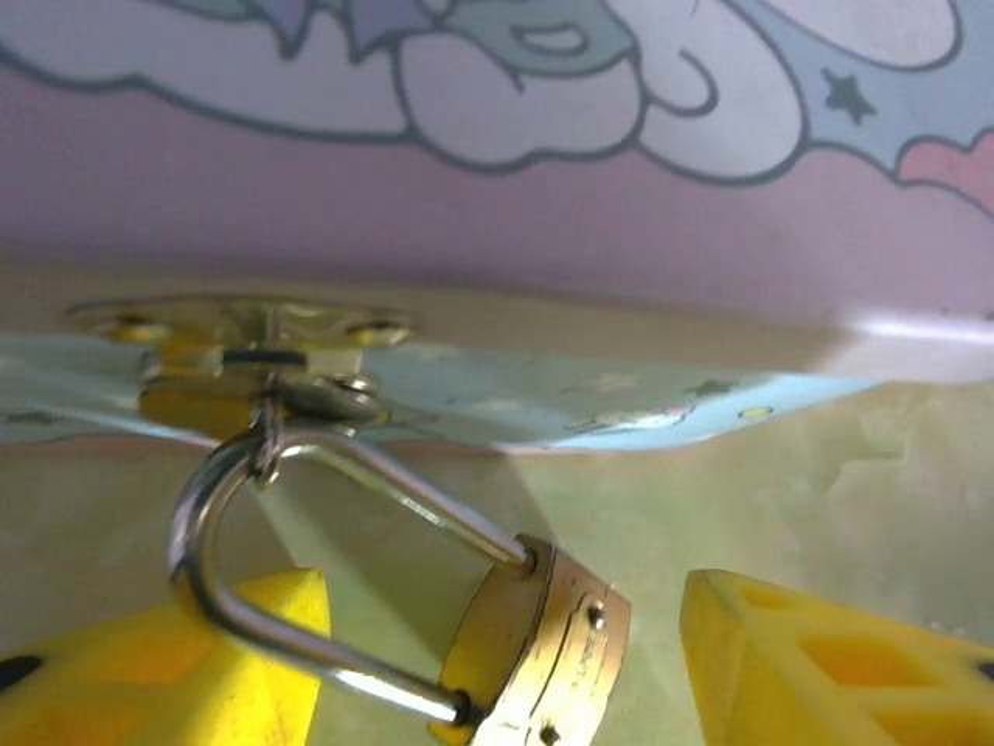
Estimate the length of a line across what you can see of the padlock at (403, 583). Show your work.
Real size ≈ 2.4 cm
Opposite edges: (351, 687), (447, 497)
Size in the image = √((447 − 351)² + (687 − 497)²) = 213 px
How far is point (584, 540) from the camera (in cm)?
11.3
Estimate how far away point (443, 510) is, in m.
0.077
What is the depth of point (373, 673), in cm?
7.0
